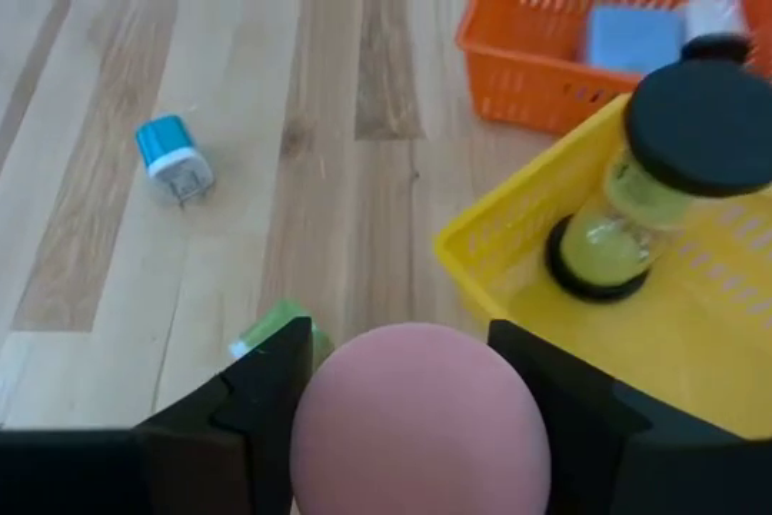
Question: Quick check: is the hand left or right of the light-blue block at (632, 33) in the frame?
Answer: left

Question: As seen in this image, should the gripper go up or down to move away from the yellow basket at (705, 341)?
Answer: up

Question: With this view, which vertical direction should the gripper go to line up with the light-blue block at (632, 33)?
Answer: up

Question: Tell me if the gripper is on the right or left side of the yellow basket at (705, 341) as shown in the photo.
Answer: left

